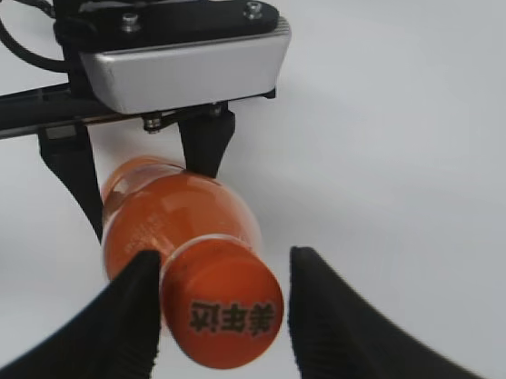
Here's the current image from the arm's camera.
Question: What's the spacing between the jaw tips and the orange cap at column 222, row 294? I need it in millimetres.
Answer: 15

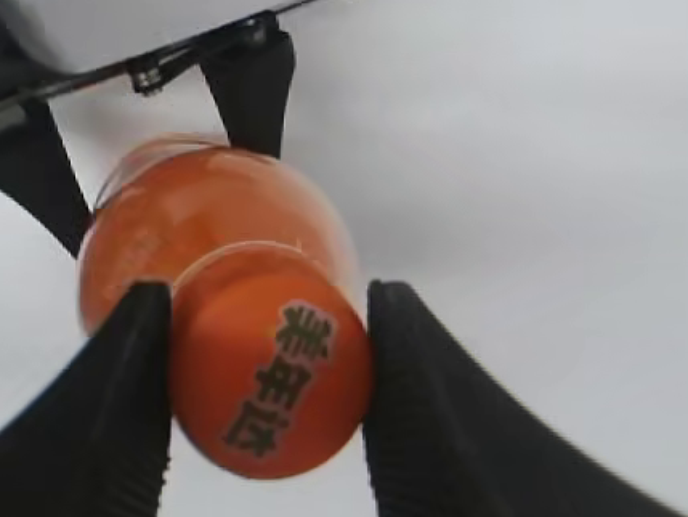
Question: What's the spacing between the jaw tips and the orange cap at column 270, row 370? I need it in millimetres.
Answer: 17

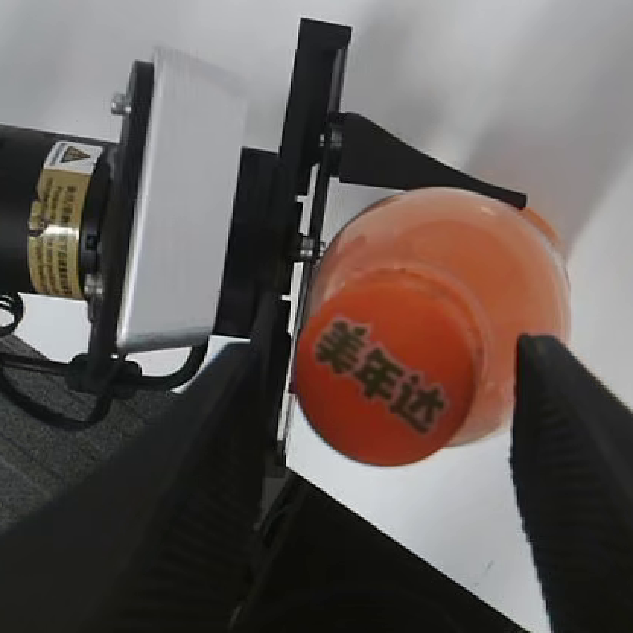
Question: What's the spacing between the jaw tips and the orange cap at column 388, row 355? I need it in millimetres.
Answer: 11

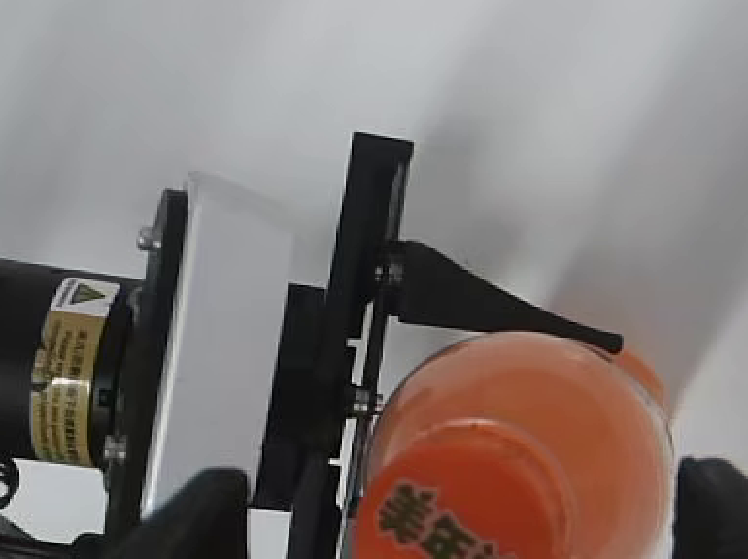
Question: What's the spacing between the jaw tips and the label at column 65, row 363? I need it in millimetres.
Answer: 170

